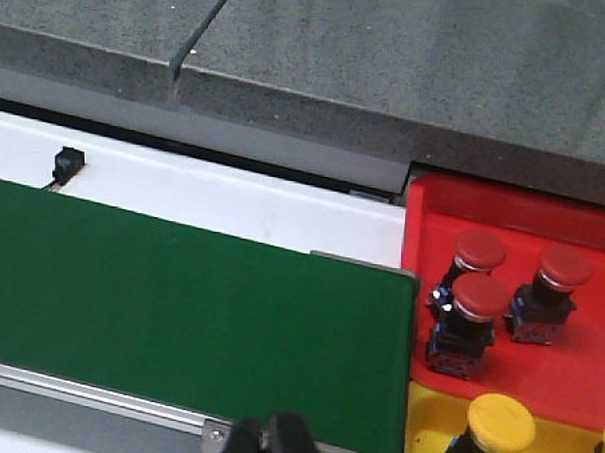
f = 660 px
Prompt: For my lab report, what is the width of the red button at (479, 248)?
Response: Edge to edge, the red button at (479, 248) spans 3.6 cm.

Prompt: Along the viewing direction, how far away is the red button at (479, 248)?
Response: The red button at (479, 248) has a depth from the camera of 47.3 cm.

